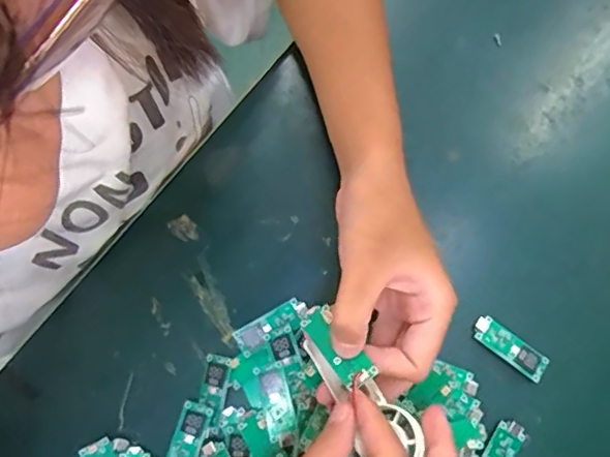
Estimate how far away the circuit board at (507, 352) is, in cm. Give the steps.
Endpoints: (474, 322), (544, 373)
Real span ≈ 5.7 cm
Span in pixels = √((544 - 474)² + (373 - 322)²) = 87 px
Focal length ≈ 580 px
Distance = focal length · real span / span in pixels = 580 · 5.7 / 87 = 38.0 cm
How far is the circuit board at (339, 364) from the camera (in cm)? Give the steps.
Endpoints: (317, 306), (368, 378)
Real span ≈ 4.6 cm
Span in pixels = √((368 - 317)² + (378 - 306)²) = 88 px
Distance = focal length · real span / span in pixels = 580 · 4.6 / 88 = 30.3 cm
